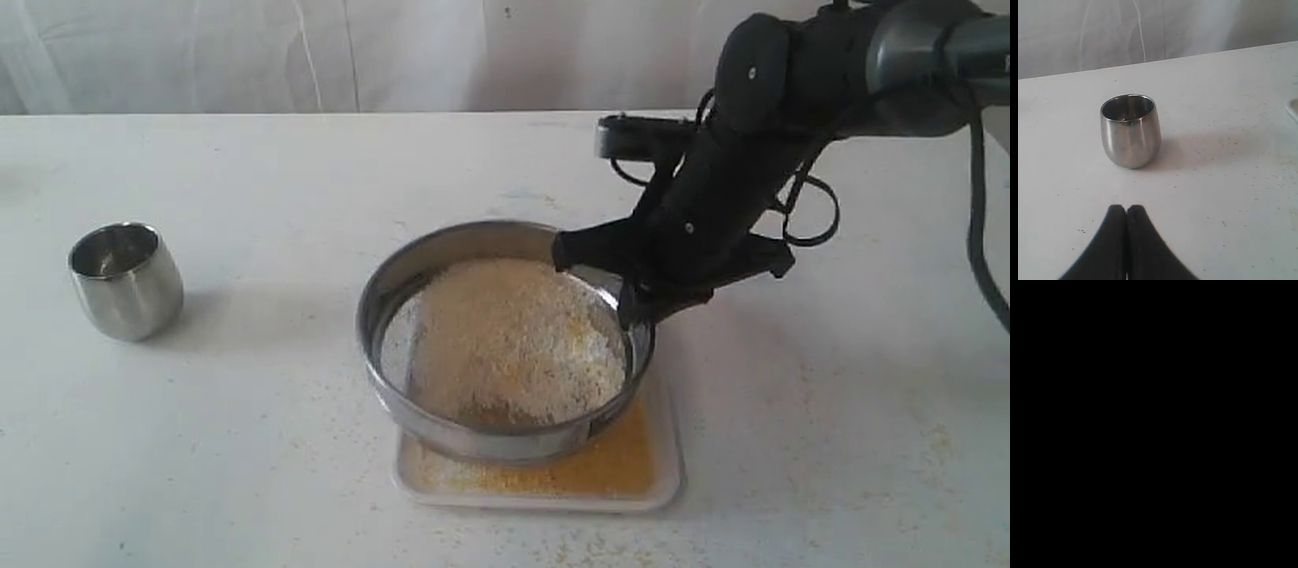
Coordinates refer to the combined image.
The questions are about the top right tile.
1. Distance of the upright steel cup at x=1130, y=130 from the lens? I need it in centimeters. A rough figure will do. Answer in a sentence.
That's 36 centimetres.
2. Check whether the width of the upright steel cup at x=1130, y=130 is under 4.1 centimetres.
no
